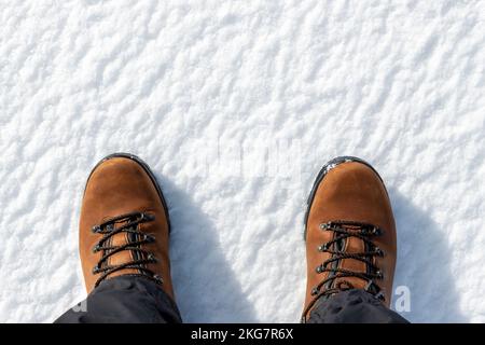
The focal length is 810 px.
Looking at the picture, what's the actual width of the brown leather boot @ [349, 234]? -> 4.2 inches.
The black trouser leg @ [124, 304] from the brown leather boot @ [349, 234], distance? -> 11.2 inches.
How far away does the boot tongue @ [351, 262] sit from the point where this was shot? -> 38.2 inches.
